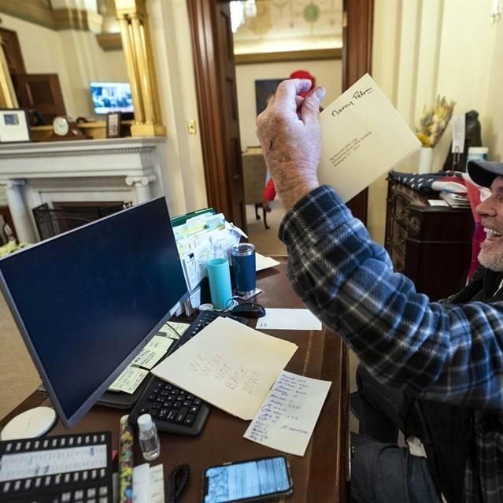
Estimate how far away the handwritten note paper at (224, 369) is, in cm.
77.1
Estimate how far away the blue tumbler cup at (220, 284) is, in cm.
104.5
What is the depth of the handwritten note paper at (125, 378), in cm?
73.6
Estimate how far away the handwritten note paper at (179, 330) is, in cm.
93.6
